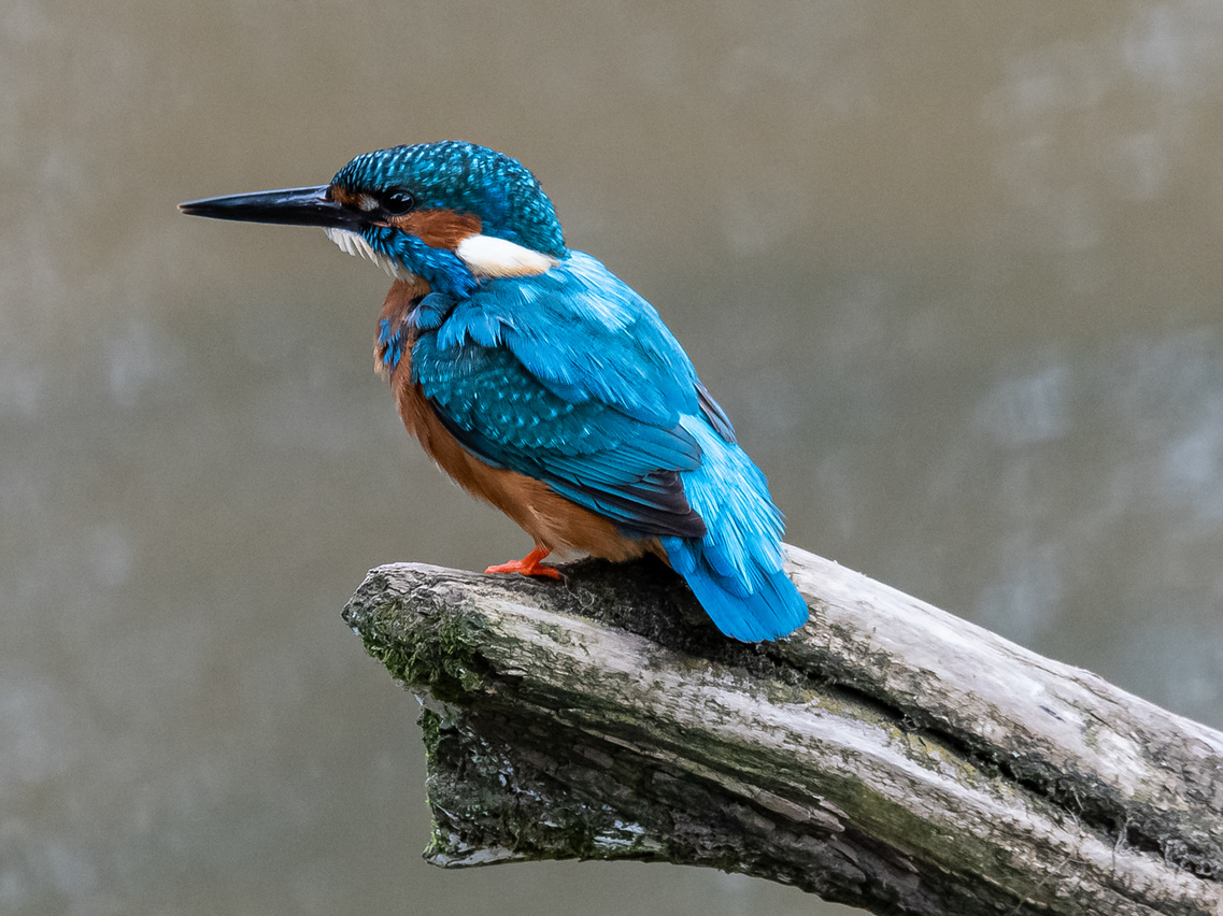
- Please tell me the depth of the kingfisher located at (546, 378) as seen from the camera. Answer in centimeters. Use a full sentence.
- In this image, the depth of the kingfisher located at (546, 378) is roughly 38.2 cm.
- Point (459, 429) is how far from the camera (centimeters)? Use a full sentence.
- From where the picture was taken, point (459, 429) is about 38.9 cm away.
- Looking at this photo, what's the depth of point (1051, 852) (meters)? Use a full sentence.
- The distance between the lens and point (1051, 852) is 0.362 m.
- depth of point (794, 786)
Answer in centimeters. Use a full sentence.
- The depth of point (794, 786) is 35.9 cm.
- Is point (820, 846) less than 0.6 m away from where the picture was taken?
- yes
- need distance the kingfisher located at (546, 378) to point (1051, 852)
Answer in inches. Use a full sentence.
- Measured point to point, the kingfisher located at (546, 378) and point (1051, 852) are 5.2 in apart.
